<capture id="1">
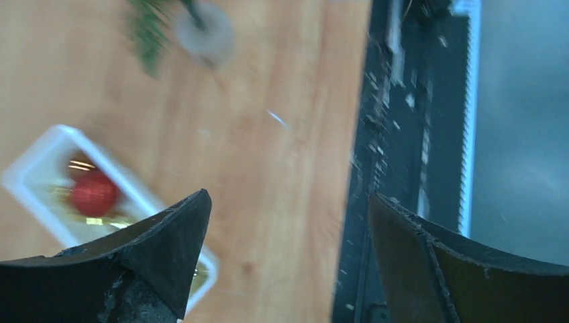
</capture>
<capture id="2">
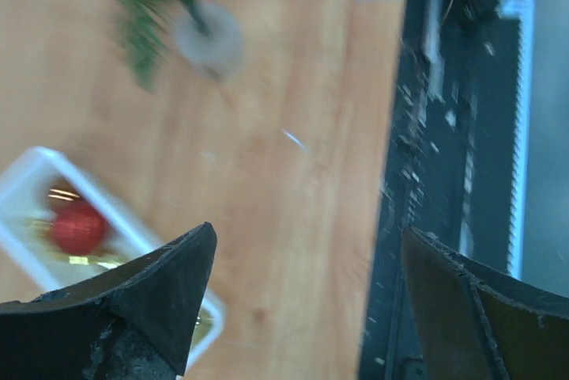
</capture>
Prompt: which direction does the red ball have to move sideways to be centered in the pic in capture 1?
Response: right

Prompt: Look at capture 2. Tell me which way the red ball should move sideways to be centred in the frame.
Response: right

